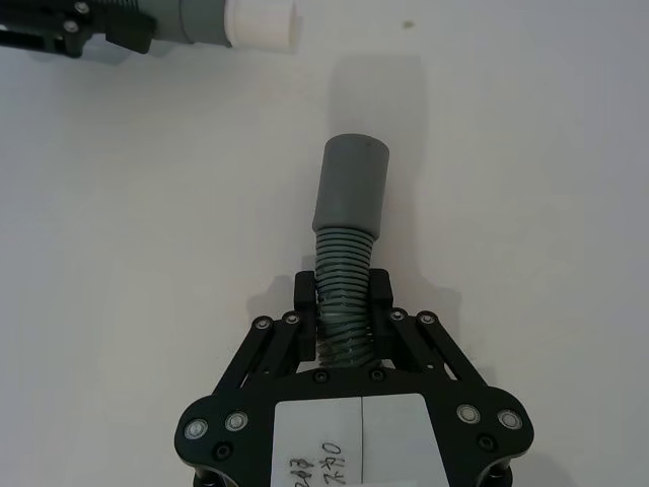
1. Distance of the ribbed hose seen at [344, 266] from camera < 0.08 m?
No.
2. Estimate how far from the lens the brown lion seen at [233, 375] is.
I don't see a brown lion.
